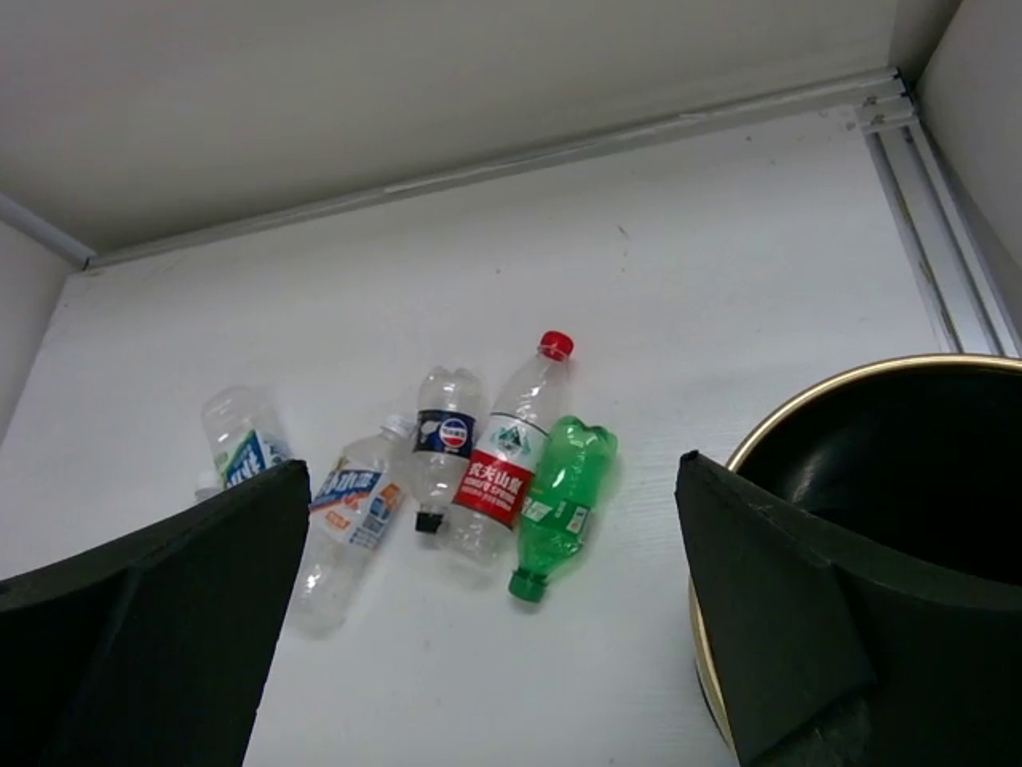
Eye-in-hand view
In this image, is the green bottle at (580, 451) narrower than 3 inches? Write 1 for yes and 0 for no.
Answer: 1
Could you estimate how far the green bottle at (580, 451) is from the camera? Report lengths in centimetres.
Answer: 53.3 centimetres.
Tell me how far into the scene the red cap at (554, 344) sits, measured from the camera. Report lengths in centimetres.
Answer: 60.3 centimetres.
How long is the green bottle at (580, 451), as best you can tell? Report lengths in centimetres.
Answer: 15.4 centimetres.
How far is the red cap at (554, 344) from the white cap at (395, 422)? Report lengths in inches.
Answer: 6.7 inches.
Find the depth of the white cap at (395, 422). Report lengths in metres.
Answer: 0.609 metres.
